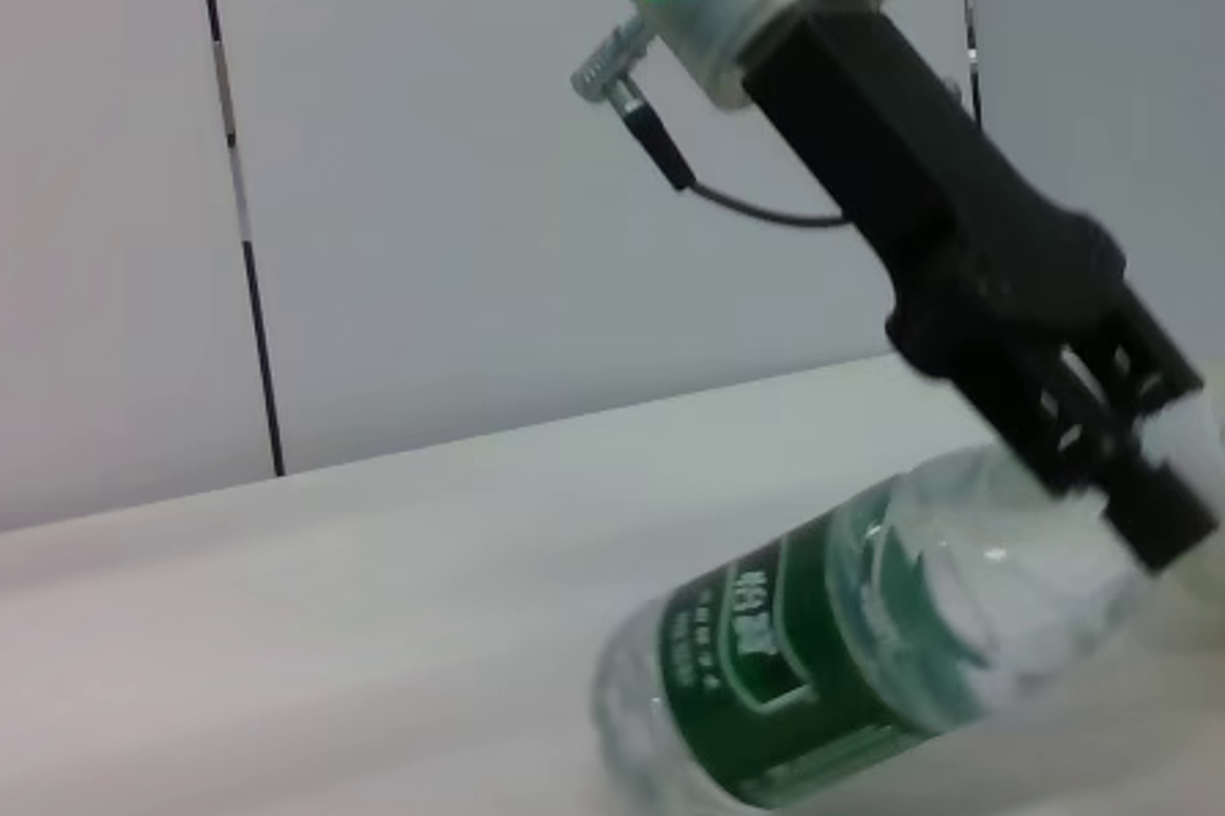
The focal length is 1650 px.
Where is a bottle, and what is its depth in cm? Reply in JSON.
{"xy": [955, 587], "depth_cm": 35.4}
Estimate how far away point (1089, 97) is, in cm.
86.6
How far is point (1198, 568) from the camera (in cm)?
49.9
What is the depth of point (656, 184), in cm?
89.8
